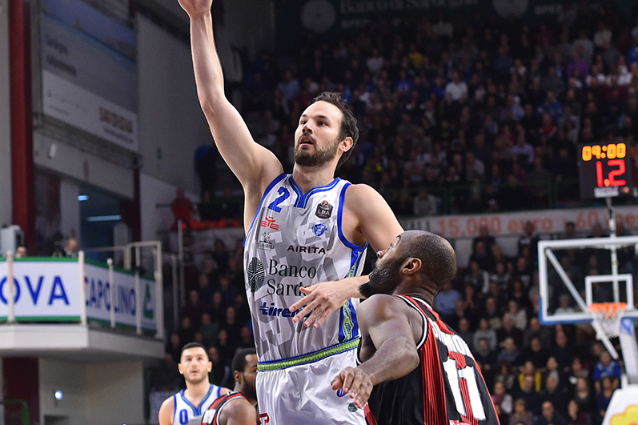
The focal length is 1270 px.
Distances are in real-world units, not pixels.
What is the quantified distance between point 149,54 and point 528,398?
13.6 m

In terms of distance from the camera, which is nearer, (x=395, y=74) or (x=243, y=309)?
(x=243, y=309)

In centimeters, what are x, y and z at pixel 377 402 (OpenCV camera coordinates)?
(22, 71, 473)

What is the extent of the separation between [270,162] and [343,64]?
25537 mm

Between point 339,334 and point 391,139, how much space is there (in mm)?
22925

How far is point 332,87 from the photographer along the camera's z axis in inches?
1220

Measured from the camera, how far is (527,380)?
20.2m

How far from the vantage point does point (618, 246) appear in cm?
1874

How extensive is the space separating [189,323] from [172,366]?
41.3 inches

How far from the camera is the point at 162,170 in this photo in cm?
2964

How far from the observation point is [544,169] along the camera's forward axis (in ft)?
88.8

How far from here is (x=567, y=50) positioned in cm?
3012

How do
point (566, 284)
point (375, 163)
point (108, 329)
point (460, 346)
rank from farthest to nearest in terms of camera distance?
point (375, 163) > point (108, 329) > point (566, 284) > point (460, 346)

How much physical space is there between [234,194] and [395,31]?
672 cm

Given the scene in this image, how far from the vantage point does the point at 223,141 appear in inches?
237

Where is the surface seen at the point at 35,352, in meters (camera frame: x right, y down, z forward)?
(-5.24, 2.59, 23.36)

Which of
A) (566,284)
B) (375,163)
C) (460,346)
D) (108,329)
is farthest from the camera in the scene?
(375,163)

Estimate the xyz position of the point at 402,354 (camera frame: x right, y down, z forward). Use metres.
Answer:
(0.29, 0.49, 4.39)

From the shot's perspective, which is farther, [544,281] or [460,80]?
[460,80]

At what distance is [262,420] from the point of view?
6253 mm

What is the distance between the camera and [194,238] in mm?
27592

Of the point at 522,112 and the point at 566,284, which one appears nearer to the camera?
the point at 566,284

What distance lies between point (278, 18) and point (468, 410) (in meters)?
31.6
